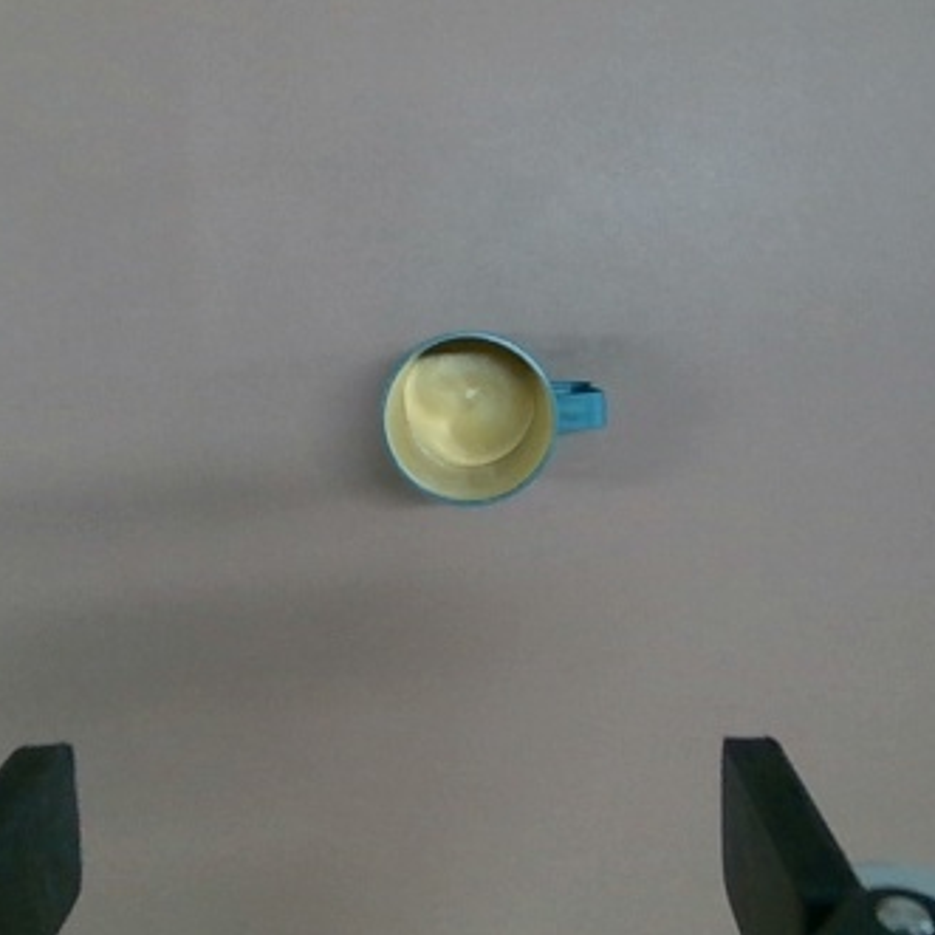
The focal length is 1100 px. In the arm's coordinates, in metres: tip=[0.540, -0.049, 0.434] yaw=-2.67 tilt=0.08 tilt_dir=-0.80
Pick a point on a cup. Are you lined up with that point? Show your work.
Cup: pixel (475, 416)
Where the gripper would land: (465, 437)
Error right in the image ≈ 0.006 m
Error up in the image ≈ 0.012 m
Image right, in the arm's axes = (cos(yaw), sin(yaw)) = (cos(-2.67), sin(-2.67)) = (-0.891, -0.454)
Image up, in the arm's axes = (-sin(yaw), cos(yaw)) = (0.454, -0.891)
Move = error right · image right + error up · image up = 0.006 · (-0.891, -0.454) + 0.012 · (0.454, -0.891) = (0.000, -0.013) m
Goal = tip + move = (0.540, -0.049) + (0.000, -0.013) = (0.540, -0.062) m
Distance to move = √(0.000² + (-0.013)²) = 0.013 m
Lined up (within 0.02 m)? 0.013 < 0.02, so yes
